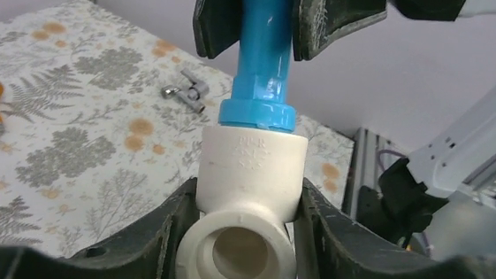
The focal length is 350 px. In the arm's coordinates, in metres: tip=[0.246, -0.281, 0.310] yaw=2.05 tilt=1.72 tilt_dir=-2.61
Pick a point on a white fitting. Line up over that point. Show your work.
White fitting: at (250, 195)
Spot straight below the gripper: (246, 188)
Error right in the image ≈ -0.008 m
Error up in the image ≈ -0.030 m
Image right, in the arm's axes = (cos(yaw), sin(yaw)) = (cos(2.05), sin(2.05)) = (-0.461, 0.887)
Image up, in the arm's axes = (-sin(yaw), cos(yaw)) = (-0.887, -0.461)
Move = error right × image right + error up × image up = -0.008 × (-0.461, 0.887) + (-0.030) × (-0.887, -0.461) = (0.030, 0.007) m
Goal = tip + move = (0.246, -0.281) + (0.030, 0.007) = (0.276, -0.274) m
Length of the move = √(0.030² + 0.007²) = 0.031 m
Lined up before the move (within 0.02 m)? 0.031 ≥ 0.02, so no
